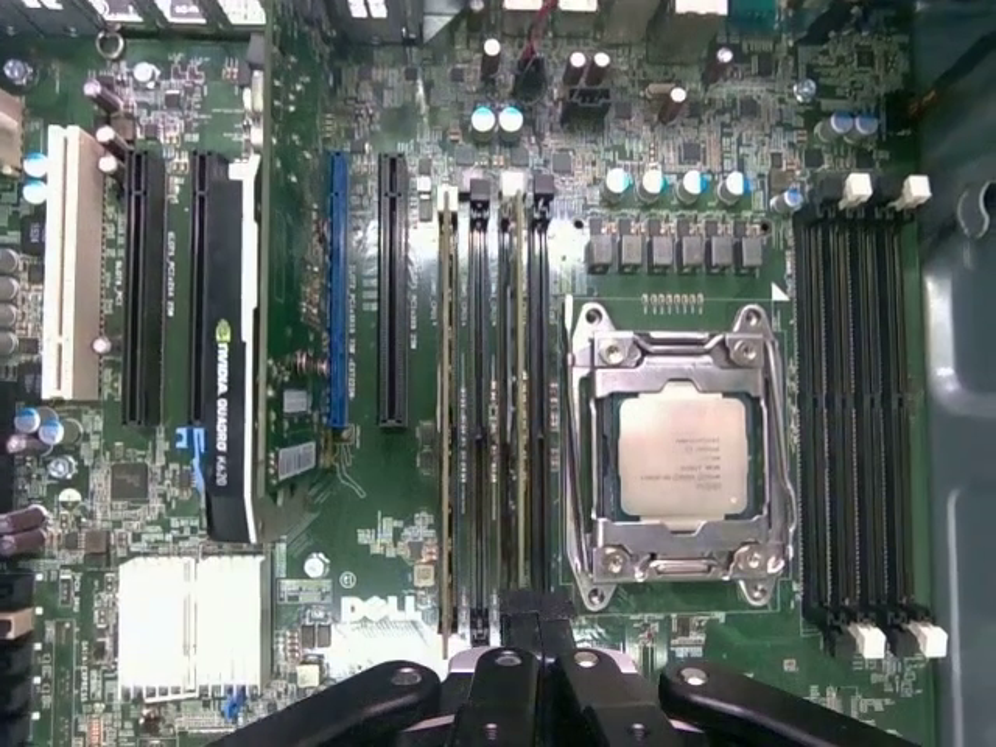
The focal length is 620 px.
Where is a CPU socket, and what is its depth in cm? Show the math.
Position in the image: (676, 452)
Edges: (563, 455), (787, 447)
Apparent span = √((787 - 563)² + (455 - 447)²) = 224 px
Actual span ≈ 7.6 cm
Distance = focal length · actual span / apparent span = 620 · 7.6 / 224 = 21.0 cm
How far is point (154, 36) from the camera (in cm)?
20.7
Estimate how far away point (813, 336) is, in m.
0.211
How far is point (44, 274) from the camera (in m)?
0.201
